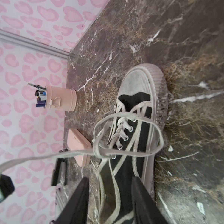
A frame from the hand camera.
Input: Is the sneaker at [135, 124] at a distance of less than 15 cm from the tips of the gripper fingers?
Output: Yes.
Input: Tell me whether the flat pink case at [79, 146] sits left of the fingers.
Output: Yes.
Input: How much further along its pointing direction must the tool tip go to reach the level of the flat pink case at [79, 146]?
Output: Around 9.8 in forward.
